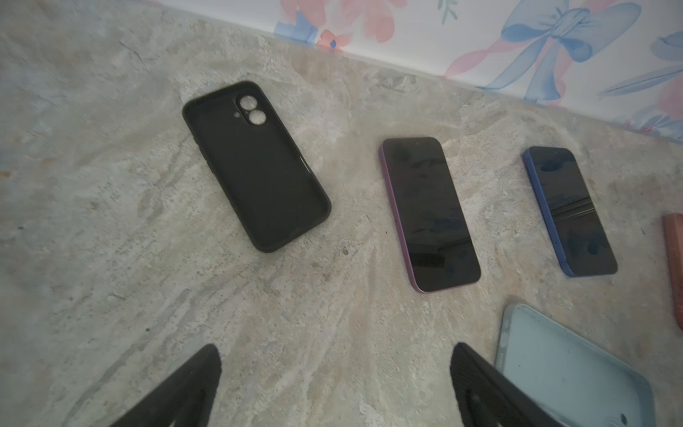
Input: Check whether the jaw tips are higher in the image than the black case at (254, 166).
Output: no
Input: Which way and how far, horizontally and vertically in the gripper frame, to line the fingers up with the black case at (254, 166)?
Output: left by 6.9 centimeters, up by 3.1 centimeters
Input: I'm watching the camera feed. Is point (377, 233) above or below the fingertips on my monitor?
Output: above
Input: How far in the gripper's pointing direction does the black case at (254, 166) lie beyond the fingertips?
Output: 15.0 centimeters
